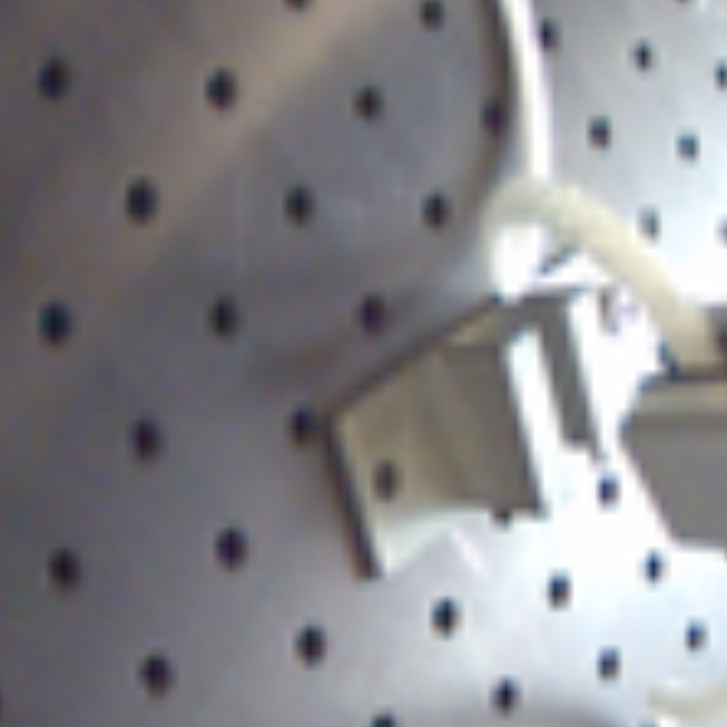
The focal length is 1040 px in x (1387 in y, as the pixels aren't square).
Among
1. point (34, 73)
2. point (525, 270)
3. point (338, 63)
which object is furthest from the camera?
point (525, 270)

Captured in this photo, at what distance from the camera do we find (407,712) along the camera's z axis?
229mm

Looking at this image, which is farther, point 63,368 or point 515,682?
point 515,682

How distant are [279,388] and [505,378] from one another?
47mm

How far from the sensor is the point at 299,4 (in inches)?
8.73

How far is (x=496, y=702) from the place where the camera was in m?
0.25

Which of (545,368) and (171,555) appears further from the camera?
(545,368)

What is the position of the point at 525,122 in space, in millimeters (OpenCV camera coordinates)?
(39, -44, 245)

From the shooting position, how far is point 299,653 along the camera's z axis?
225mm

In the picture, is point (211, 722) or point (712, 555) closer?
point (211, 722)

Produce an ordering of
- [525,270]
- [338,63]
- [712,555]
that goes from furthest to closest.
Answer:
[712,555] > [525,270] > [338,63]

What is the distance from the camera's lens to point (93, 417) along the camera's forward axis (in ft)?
0.63

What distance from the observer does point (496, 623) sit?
243 millimetres

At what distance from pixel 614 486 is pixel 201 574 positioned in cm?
11.6

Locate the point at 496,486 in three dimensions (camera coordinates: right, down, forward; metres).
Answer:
(0.029, 0.020, 0.225)

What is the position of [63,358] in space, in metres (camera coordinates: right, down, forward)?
(-0.056, -0.001, 0.189)

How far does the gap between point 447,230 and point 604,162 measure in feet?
0.17

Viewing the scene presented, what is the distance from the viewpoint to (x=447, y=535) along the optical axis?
235 mm

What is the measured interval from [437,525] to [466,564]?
14 mm

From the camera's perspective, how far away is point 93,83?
0.629 feet

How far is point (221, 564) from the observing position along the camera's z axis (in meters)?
0.21

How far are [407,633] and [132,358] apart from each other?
79 millimetres

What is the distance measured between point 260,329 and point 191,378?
0.055 feet
